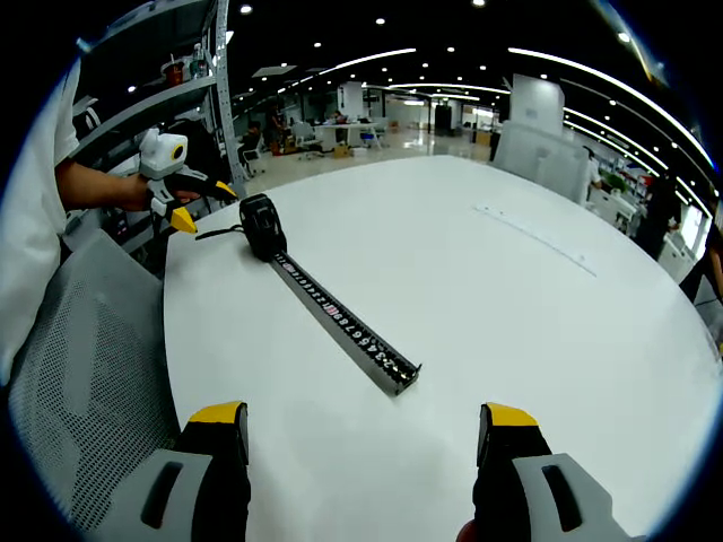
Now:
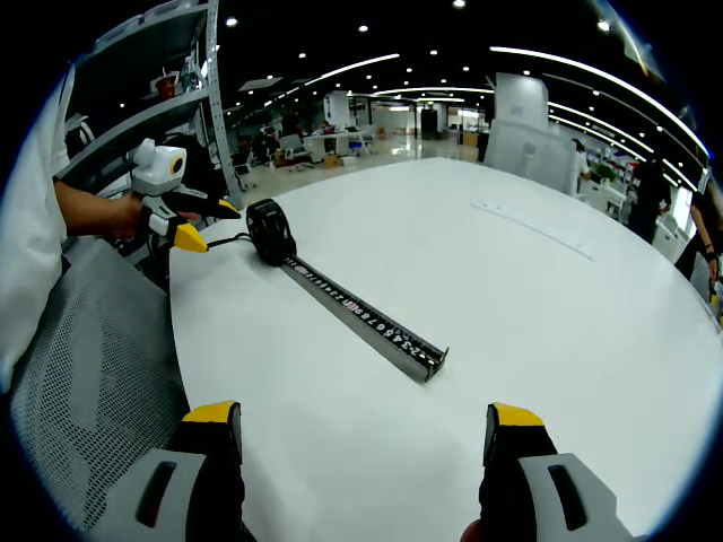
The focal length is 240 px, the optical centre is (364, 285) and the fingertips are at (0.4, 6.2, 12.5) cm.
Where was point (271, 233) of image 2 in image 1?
[261, 229]
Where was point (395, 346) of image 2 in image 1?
[369, 356]
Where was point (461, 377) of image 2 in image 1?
[432, 394]
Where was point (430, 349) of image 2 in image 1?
[403, 362]
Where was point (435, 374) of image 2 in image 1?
[406, 389]
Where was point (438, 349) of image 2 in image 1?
[411, 363]
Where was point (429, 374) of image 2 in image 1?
[399, 388]
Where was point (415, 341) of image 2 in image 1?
[389, 353]
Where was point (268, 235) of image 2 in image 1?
[258, 231]
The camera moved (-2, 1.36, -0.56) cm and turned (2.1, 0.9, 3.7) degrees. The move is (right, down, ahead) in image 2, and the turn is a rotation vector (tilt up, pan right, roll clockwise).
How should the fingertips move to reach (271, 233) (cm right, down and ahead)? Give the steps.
In image 1: (261, 229)
Lens distortion: too large to triangulate
Depth by eye: about 30.1 cm
Right of the camera: about -12.5 cm
Down from the camera: about -7.1 cm
Offset = (right, down, depth) - fingertips = (-12.5, -7.1, 30.1) - (0.4, 6.2, 12.5) = (-12.9, -13.3, 17.6) cm
Between the fingers? no
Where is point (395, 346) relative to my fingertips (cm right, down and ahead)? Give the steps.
In image 1: (369, 356)
Lens distortion: small
Corrected for the turn = (369, 356) rotated by (-2.1, -0.9, -3.7) degrees = (370, 365)
Disparity in x = 370 - 395 = -25 px
Pixels from centre = 370 - 364 = 6 px
Depth = (focal length * move right - pixels from centre * move ahead) / disparity = (240 * (-2) - 6 * (-0.56)) / (-25) = (-480 - (-3.36)) / (-25) = -476.64 / (-25) = 19.1 cm
Right of the camera: about 2.6 cm
Down from the camera: about 5.0 cm
Offset = (right, down, depth) - fingertips = (2.6, 5.0, 19.1) - (0.4, 6.2, 12.5) = (2.2, -1.2, 6.6) cm
Between the fingers? no
